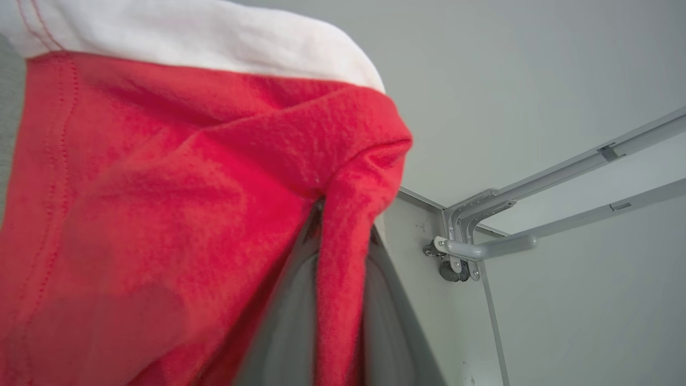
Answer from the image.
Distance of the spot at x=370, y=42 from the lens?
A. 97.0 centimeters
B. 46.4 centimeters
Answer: B. 46.4 centimeters
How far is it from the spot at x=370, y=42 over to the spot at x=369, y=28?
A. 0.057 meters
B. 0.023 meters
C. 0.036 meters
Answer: B. 0.023 meters
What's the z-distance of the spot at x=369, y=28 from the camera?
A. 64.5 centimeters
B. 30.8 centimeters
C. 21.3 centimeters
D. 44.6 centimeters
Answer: D. 44.6 centimeters
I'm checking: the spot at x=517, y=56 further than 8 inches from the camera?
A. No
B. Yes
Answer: B. Yes
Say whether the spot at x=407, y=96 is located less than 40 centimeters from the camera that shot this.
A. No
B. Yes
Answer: A. No
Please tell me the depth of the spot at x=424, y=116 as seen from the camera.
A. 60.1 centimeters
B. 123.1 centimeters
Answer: A. 60.1 centimeters
